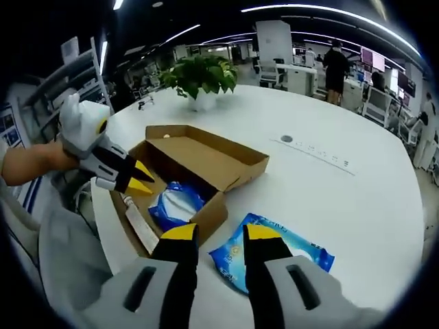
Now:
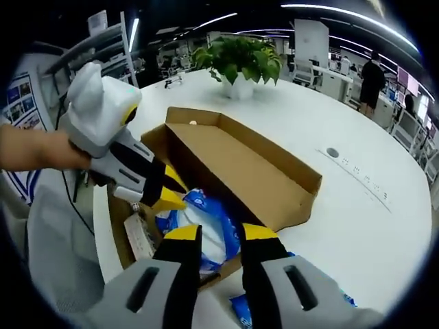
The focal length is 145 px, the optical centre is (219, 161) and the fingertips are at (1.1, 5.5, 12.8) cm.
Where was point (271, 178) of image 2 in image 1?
[229, 165]
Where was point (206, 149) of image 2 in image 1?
[178, 152]
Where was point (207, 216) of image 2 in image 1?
[182, 195]
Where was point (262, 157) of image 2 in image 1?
[223, 153]
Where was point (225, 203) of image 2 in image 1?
[194, 184]
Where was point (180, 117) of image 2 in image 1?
[156, 133]
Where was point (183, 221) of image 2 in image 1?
[168, 203]
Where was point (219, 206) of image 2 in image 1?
[191, 188]
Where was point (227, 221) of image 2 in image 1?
[197, 195]
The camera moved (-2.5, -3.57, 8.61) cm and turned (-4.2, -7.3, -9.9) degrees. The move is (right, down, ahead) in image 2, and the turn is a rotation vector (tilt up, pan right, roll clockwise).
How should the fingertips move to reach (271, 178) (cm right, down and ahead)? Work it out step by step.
In image 1: (229, 165)
Lens distortion: too large to triangulate
Depth by eye ≈ 22.5 cm
Right of the camera ≈ 8.5 cm
Down from the camera ≈ 2.7 cm
From the fingertips = (right, down, depth) - fingertips = (8.5, 2.7, 22.5) - (1.1, 5.5, 12.8) = (7.4, -2.8, 9.7) cm
Between the fingers? no
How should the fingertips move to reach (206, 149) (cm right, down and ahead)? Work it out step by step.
In image 1: (178, 152)
Lens distortion: too large to triangulate
Depth by eye ≈ 23.8 cm
Right of the camera = (x - centre x) × depth / focal length = (206 - 219) × 23.8 / 145 = -2.1 cm
Down from the camera = (y - centre y) × depth / focal length = (149 - 161) × 23.8 / 145 = -2.0 cm
From the fingertips = (right, down, depth) - fingertips = (-2.1, -2.0, 23.8) - (1.1, 5.5, 12.8) = (-3.2, -7.5, 11.0) cm
Between the fingers? no
